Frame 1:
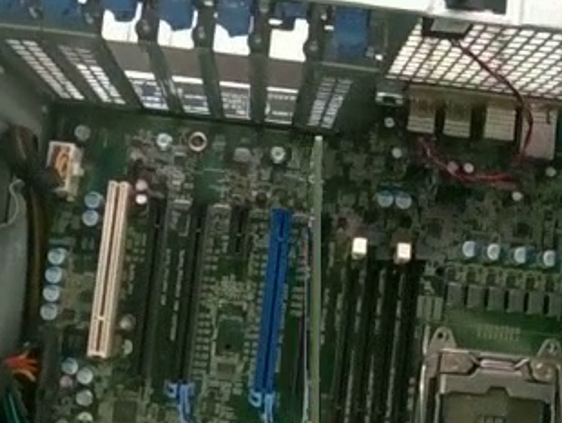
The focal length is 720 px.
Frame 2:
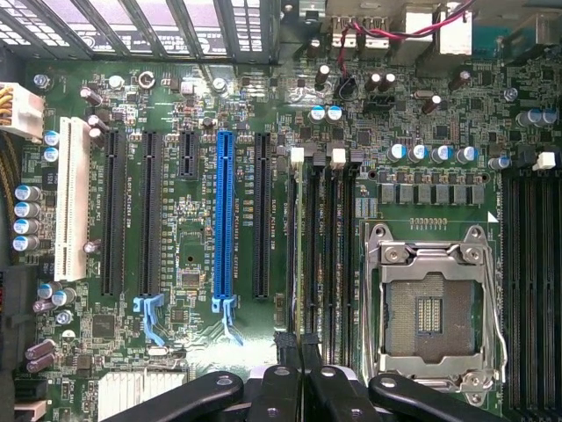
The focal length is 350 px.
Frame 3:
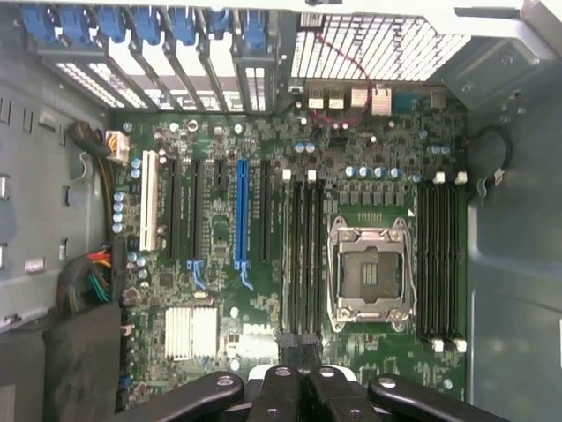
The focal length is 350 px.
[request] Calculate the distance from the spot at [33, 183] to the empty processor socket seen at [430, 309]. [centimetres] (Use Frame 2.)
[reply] 23.3 cm
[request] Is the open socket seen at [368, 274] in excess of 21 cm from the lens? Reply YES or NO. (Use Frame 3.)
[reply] YES
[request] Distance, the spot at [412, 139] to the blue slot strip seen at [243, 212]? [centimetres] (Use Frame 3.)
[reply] 17.0 cm
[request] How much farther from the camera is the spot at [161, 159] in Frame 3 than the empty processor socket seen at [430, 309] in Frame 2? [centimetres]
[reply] 10.8 cm
